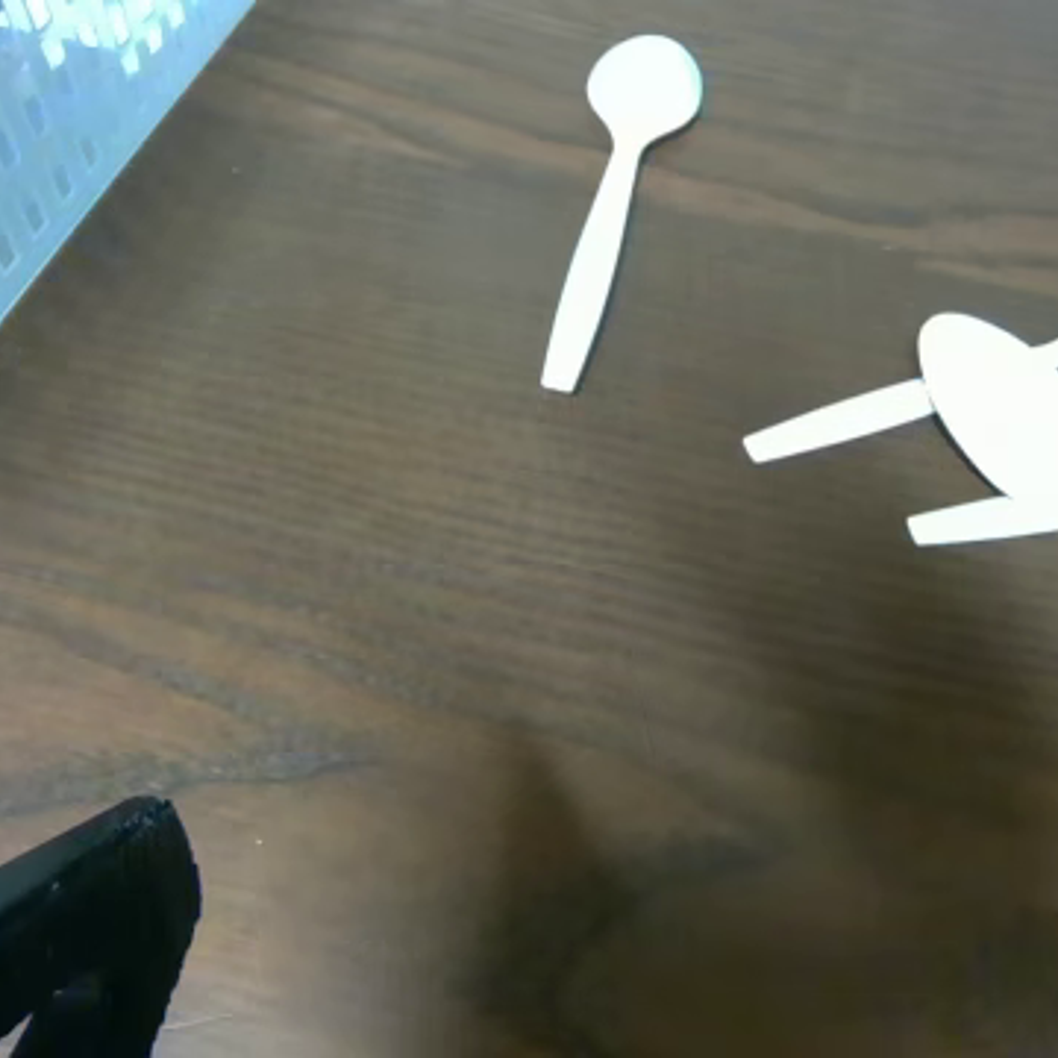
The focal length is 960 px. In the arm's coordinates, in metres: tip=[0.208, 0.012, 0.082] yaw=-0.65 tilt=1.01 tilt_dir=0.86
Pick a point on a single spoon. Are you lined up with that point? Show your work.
Single spoon: at (609, 204)
Spot straight below the gripper: (570, 999)
Error right in the picture: about 0.002 m
Error up in the picture: about 0.214 m
Picture right, in the arm's axes = (cos(yaw), sin(yaw)) = (cos(-0.65), sin(-0.65)) = (0.796, -0.605)
Picture up, in the arm's axes = (-sin(yaw), cos(yaw)) = (0.605, 0.796)
Move = error right * picture right + error up * picture up = 0.002 * (0.796, -0.605) + 0.214 * (0.605, 0.796) = (0.131, 0.169) m
Goal = tip + move = (0.208, 0.012) + (0.131, 0.169) = (0.339, 0.181) m
Distance to move = sqrt(0.131^2 + 0.169^2) = 0.214 m
Lined up (within 0.02 m)? 0.214 >= 0.02, so no
